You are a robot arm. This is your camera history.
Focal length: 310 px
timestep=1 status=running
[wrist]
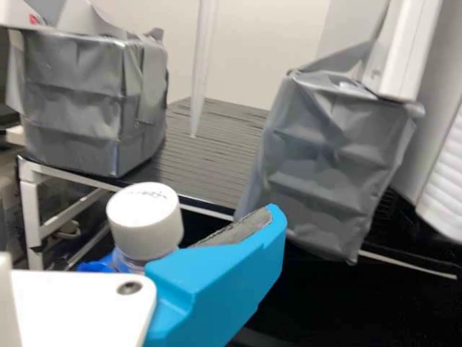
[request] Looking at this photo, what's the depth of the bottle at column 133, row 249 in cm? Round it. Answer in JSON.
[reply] {"estimate_cm": 17}
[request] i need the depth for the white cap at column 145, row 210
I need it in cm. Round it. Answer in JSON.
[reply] {"estimate_cm": 17}
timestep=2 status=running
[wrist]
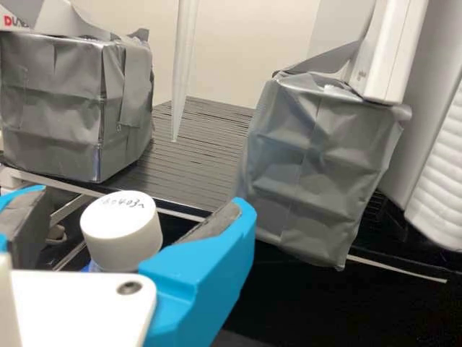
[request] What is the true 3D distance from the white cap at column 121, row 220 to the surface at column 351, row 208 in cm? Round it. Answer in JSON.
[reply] {"estimate_cm": 14}
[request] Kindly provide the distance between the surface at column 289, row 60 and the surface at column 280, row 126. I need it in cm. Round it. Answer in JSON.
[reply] {"estimate_cm": 52}
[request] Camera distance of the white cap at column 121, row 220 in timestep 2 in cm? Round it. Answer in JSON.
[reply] {"estimate_cm": 16}
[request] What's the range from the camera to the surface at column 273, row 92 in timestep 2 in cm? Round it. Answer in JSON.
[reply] {"estimate_cm": 19}
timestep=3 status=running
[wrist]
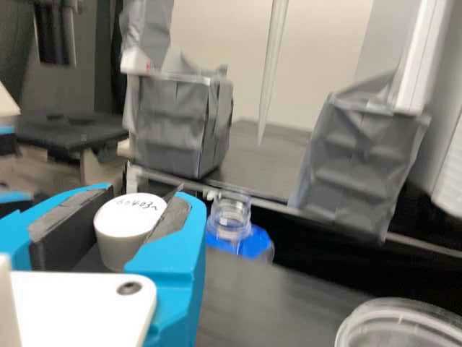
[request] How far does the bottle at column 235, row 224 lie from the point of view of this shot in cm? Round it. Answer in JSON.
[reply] {"estimate_cm": 26}
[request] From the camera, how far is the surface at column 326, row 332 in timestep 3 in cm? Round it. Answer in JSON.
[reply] {"estimate_cm": 20}
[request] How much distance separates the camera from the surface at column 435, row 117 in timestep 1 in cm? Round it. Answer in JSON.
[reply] {"estimate_cm": 21}
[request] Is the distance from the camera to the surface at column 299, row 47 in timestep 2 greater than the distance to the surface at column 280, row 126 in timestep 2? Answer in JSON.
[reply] {"estimate": true}
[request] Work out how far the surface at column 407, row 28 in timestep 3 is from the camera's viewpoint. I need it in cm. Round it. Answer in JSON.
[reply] {"estimate_cm": 34}
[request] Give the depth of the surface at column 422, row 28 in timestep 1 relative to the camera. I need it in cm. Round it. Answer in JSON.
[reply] {"estimate_cm": 17}
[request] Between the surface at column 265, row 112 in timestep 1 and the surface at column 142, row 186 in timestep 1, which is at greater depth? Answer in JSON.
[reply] {"estimate": "surface at column 265, row 112 in timestep 1"}
